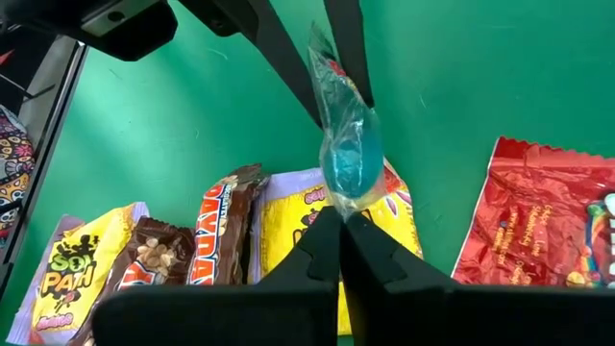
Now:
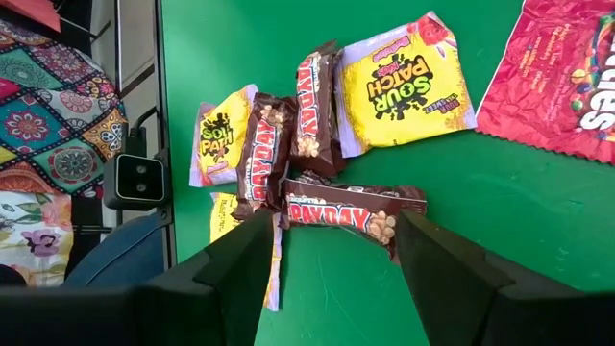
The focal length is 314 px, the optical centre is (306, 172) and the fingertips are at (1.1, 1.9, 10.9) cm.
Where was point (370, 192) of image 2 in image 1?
out of view
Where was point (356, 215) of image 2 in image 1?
out of view
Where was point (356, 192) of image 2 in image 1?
out of view
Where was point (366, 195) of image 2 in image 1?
out of view
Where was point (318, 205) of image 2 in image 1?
out of view
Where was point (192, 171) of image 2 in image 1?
[19, 318]
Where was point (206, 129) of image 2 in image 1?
[59, 255]
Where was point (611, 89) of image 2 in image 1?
out of view
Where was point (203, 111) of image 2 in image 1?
[65, 226]
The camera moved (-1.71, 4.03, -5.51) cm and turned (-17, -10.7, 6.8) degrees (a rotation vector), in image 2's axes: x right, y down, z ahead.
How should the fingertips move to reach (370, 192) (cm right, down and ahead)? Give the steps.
Match in image 1: out of view, so can't triangulate
Depth ≈ 16.9 cm
Right of the camera = (x - centre x) × depth / focal length = (370 - 306) × 16.9 / 314 = 3.4 cm
Down from the camera = (y - centre y) × depth / focal length = (192 - 172) × 16.9 / 314 = 1.1 cm
From the fingertips = (right, down, depth) - fingertips = (3.4, 1.1, 16.9) - (1.1, 1.9, 10.9) = (2.3, -0.8, 6.0) cm
If I closed now, would that point be between the fingertips? no
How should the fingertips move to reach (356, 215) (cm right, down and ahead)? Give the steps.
Match in image 1: out of view, so can't triangulate
Depth ≈ 16.8 cm
Right of the camera = (x - centre x) × depth / focal length = (356 - 306) × 16.8 / 314 = 2.7 cm
Down from the camera = (y - centre y) × depth / focal length = (215 - 172) × 16.8 / 314 = 2.3 cm
From the fingertips = (right, down, depth) - fingertips = (2.7, 2.3, 16.8) - (1.1, 1.9, 10.9) = (1.6, 0.4, 5.9) cm
If I closed now, would that point be between the fingertips? no
